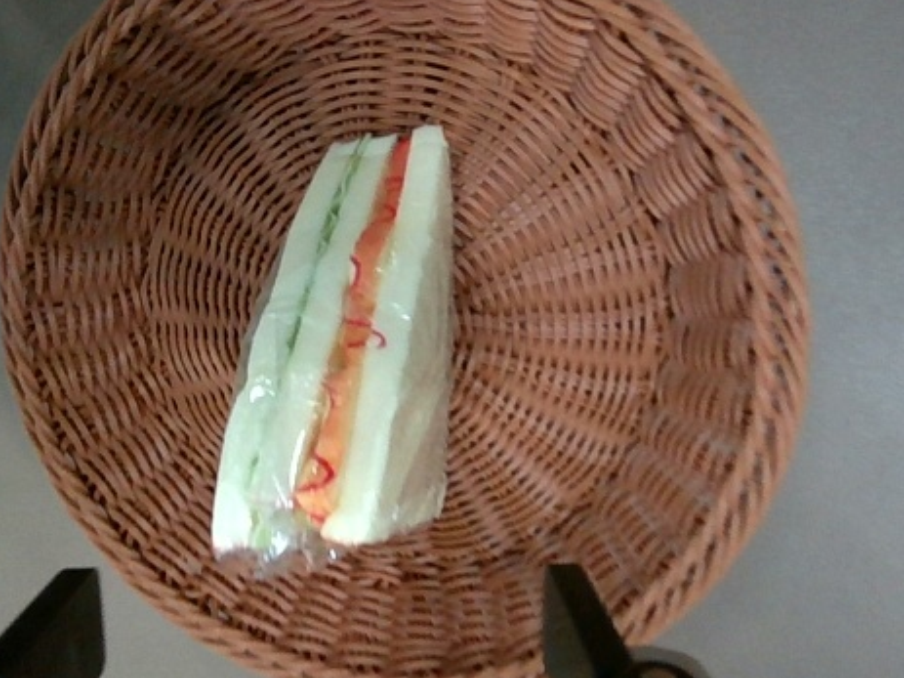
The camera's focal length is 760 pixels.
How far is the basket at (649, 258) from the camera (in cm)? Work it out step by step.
Real span: about 29.0 cm
Opposite edges: (39, 459), (765, 134)
Span in pixels = sqrt((765 - 39)^2 + (459 - 134)^2) = 795 px
Distance from the camera = focal length * real span / span in pixels = 760 * 29.0 / 795 = 27.7 cm
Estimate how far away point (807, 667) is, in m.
0.316
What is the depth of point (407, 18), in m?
0.270
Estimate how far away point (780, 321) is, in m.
0.233
